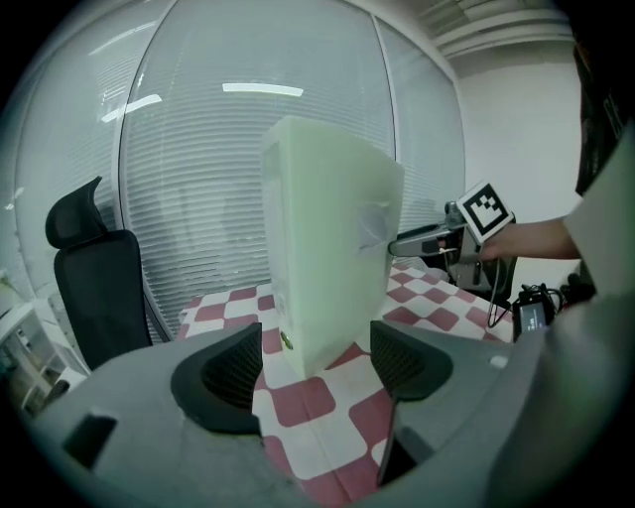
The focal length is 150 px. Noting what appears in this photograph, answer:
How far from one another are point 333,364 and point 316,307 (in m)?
0.154

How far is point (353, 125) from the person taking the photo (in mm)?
499

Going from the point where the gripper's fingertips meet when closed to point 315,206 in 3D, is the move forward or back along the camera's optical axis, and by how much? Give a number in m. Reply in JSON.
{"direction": "forward", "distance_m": 0.021}

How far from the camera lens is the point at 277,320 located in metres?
0.336

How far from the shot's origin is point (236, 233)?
0.454 meters

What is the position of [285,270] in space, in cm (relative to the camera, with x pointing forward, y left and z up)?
(13.5, 3.0, -1.7)

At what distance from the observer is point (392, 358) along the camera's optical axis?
0.061 metres

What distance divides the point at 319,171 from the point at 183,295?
62.4 centimetres

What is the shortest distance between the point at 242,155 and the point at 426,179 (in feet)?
3.193

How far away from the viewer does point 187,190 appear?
349 millimetres

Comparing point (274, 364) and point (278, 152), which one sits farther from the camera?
point (274, 364)

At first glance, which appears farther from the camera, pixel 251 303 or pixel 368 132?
pixel 368 132

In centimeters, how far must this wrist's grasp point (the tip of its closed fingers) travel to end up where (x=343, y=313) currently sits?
11.0

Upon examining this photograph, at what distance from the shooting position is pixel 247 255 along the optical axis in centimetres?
48.8

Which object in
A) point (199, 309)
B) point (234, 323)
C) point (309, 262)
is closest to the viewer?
point (309, 262)

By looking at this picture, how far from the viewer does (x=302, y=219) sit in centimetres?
12.4

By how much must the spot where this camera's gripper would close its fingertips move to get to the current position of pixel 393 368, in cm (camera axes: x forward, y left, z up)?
(-5.0, -3.0, -0.5)

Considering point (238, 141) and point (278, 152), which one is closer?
point (278, 152)

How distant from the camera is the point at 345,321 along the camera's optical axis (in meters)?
0.222

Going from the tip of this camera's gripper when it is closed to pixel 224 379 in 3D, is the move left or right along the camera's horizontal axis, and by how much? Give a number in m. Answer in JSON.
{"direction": "left", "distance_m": 0.047}

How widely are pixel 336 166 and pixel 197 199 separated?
1.558ft

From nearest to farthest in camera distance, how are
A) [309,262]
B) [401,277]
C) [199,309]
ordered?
[309,262]
[199,309]
[401,277]

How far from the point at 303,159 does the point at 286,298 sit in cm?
13.0

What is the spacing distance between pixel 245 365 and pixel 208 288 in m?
0.537

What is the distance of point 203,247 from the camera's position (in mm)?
420

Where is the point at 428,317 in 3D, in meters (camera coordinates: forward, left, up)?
(0.310, -0.275, -0.163)

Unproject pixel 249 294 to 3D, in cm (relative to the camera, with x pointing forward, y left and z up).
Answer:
(44.2, 21.8, -13.4)
